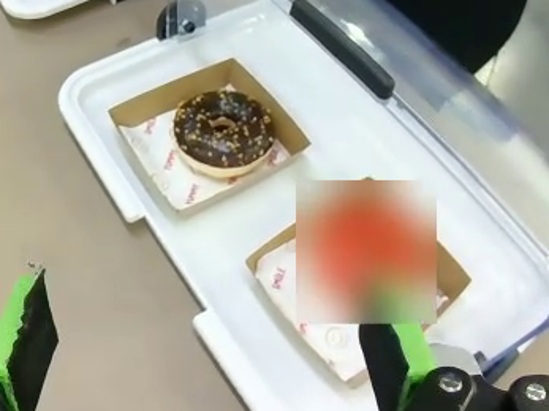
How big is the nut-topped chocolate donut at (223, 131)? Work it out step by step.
Physical span ~ 9.0 cm
Opposite edges: (174, 134), (274, 134)
Span in the image = 274 - 174 = 100 px
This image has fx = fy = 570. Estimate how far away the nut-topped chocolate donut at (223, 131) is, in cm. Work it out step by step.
Depth = focal length * physical span / span in the image = 570 * 9.0 / 100 = 51.3 cm
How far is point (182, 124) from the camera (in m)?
0.52
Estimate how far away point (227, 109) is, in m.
0.53
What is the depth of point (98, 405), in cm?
39.5
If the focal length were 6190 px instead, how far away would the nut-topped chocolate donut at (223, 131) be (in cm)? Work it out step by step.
Depth = focal length * physical span / span in the image = 6190 * 9.0 / 100 = 557.1 cm
